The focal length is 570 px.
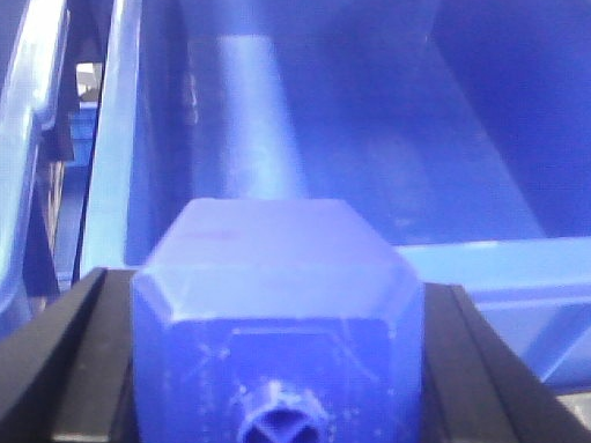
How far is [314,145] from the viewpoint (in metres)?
0.54

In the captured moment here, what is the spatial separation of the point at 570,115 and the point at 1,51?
477 mm

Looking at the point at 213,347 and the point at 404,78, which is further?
the point at 404,78

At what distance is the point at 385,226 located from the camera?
0.47 m

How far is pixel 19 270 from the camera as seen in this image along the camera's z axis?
0.23m

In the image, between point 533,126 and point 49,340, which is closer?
point 49,340

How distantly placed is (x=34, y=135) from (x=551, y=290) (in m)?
0.25

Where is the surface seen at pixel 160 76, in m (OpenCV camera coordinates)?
(-0.110, -0.117, 0.453)

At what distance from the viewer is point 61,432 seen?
75 mm

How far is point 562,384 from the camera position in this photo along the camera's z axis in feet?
1.26

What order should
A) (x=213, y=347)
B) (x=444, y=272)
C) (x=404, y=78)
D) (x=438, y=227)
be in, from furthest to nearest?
(x=404, y=78) > (x=438, y=227) > (x=444, y=272) > (x=213, y=347)

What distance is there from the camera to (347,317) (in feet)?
0.24

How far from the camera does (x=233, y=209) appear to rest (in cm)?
10.6

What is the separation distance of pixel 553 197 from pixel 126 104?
0.35m

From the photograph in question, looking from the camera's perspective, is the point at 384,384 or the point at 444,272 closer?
the point at 384,384

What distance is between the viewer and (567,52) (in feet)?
1.47

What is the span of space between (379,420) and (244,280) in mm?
26

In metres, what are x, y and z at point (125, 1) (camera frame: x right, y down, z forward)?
(-0.111, -0.144, 0.362)

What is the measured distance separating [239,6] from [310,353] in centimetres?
61.0

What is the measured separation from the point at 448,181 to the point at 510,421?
0.46 meters

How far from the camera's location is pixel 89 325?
0.10 metres

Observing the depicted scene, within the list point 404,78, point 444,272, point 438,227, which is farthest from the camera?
point 404,78

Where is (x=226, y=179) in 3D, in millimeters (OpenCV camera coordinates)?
(-61, -36, 494)
